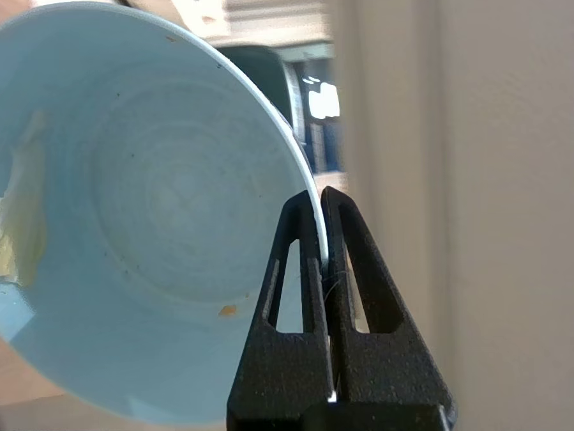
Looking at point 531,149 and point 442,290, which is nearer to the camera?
point 531,149

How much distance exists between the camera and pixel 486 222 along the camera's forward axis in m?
0.311

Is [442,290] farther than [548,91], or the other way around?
[442,290]

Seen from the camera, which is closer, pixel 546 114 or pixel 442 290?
pixel 546 114

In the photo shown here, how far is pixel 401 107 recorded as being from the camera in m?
0.408

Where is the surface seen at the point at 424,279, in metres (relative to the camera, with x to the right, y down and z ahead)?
(0.143, 0.067, 0.429)

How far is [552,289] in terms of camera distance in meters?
0.257

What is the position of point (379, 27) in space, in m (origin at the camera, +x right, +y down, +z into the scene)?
(0.094, -0.192, 0.422)

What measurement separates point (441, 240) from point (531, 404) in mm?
147

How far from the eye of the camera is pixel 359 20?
46.4 cm

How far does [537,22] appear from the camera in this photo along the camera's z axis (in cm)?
23.1

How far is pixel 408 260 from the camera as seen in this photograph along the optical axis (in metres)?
0.462

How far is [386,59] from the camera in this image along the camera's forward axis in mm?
419

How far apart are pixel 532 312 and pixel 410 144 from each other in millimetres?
191

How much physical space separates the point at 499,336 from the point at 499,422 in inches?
3.18

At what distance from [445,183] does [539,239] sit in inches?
4.20

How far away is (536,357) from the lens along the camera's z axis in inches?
11.12
